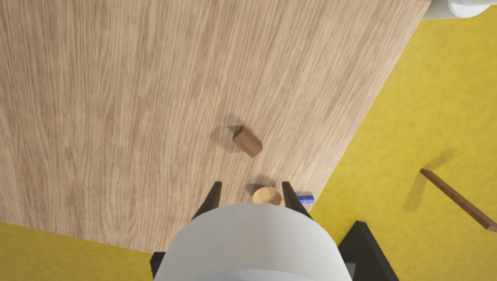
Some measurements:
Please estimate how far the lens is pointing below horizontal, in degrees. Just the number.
64

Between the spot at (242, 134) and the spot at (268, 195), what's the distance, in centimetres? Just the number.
21.4

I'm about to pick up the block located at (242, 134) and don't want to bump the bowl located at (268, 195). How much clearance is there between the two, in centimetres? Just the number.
9.9

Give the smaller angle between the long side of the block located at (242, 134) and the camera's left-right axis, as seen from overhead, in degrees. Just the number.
45

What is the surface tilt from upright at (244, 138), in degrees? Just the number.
89

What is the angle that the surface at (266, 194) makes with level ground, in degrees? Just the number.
0

